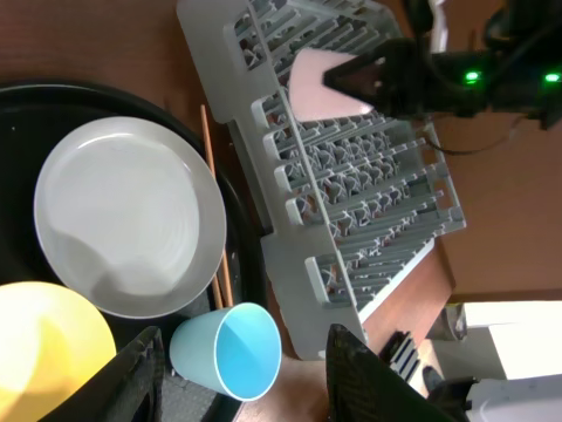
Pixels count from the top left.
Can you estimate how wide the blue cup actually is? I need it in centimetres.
around 9.5 centimeters
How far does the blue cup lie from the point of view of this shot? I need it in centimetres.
around 36.8 centimeters
